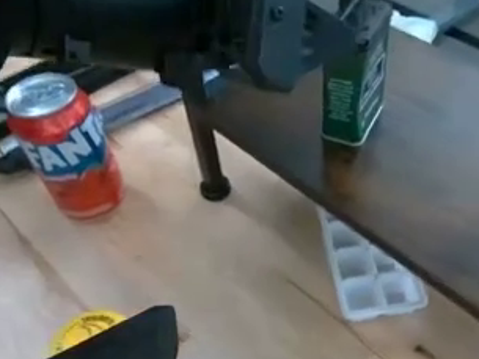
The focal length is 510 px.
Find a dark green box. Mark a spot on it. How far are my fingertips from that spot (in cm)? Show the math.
Where the fingertips would meet: at (363, 327), depth ≈ 10.9 cm
Dark green box: at (355, 72), depth ≈ 32.7 cm
Ahead = object depth − fingertip depth = 32.7 − 10.9 = 21.8 cm
Right of the fingertips ≈ 1.6 cm
Down from the fingertips ≈ -12.7 cm
Distance = √(ahead² + right² + down²) = √(21.8² + 1.6² + (-12.7)²) = 25.3 cm
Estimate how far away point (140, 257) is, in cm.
45.5
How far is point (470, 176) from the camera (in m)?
0.354
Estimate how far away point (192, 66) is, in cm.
23.9
